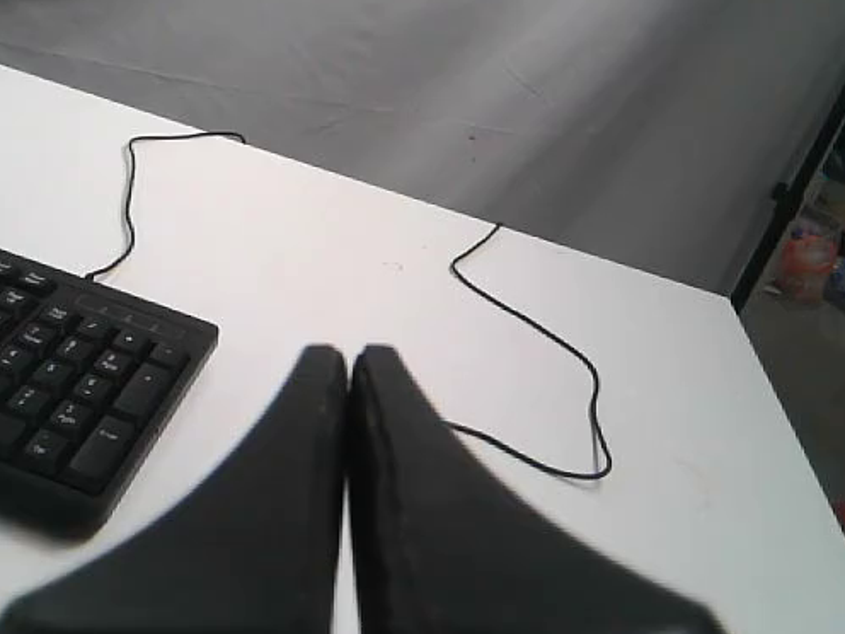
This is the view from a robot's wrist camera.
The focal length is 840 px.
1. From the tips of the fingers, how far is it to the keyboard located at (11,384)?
28.3 cm
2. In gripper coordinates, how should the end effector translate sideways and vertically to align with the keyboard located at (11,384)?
13.9 cm to the left, 12.1 cm down
